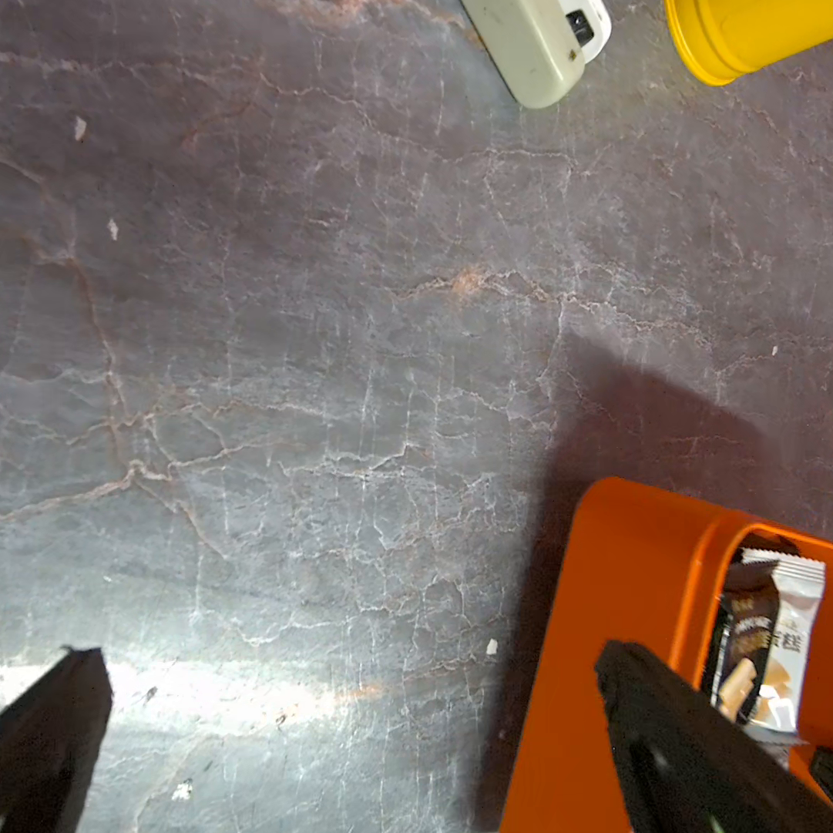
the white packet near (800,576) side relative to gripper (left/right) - Right
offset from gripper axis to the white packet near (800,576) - 9 inches to the right, 4 inches down
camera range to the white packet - 10 inches
